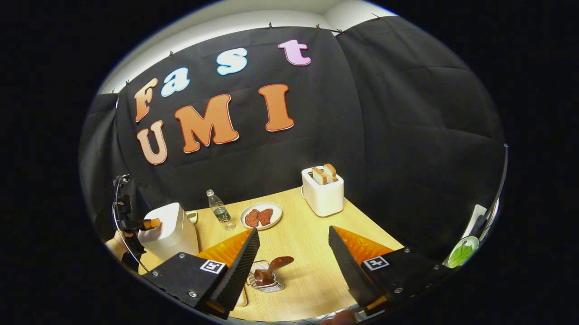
<question>Is the distance from the camera to the spot at pixel 201,220 greater than the distance to the spot at pixel 303,258? Return a boolean.</question>
<answer>True</answer>
<question>How far does the spot at pixel 339,133 lie from the point of view of this shot? Tell me briefly.</question>
<answer>It's about 35.0 inches away.</answer>
<question>depth of the spot at pixel 287,213
Tell me briefly.</question>
<answer>It's 24.8 inches away.</answer>
<question>What depth would a depth sensor at the camera report for the spot at pixel 180,189? Tell me briefly.</question>
<answer>That's 29.9 inches.</answer>
<question>The spot at pixel 299,105 vs the spot at pixel 357,238, which is nearer the lens? Tell me briefly.</question>
<answer>It looks like the spot at pixel 357,238 is nearer.</answer>
